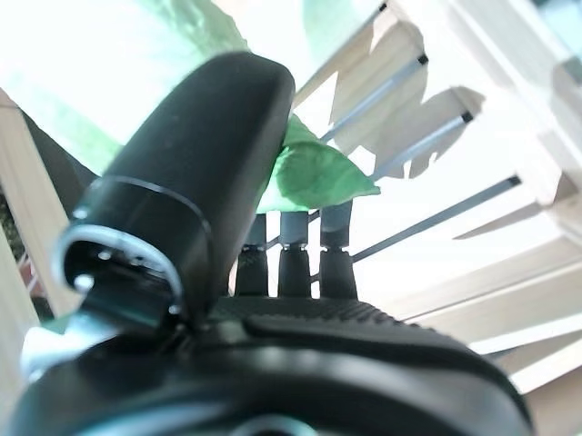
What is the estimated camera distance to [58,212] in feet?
1.07

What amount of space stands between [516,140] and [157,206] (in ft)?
0.97

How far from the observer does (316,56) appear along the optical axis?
1.060ft

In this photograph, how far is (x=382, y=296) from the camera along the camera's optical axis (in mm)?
350

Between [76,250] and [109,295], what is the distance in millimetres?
12

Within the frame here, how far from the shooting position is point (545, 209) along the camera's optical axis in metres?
0.25

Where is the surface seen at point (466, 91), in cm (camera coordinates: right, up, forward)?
(18.3, 11.8, 25.4)

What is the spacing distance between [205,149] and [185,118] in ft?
0.03

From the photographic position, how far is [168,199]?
0.06 metres

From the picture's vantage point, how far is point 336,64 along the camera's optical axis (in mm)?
325

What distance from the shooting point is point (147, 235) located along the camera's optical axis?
52 mm

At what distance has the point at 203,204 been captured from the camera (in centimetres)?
6.0

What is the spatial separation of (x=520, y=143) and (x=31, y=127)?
1.722 feet

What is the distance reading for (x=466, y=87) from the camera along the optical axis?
24.9 centimetres

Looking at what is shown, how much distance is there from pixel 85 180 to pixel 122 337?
389 mm

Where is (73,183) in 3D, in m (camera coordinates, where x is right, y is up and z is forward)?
(-0.247, 0.045, 0.353)

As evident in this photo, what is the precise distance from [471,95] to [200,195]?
296 millimetres

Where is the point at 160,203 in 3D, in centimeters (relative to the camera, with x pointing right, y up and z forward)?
(-2.2, 0.3, 5.6)
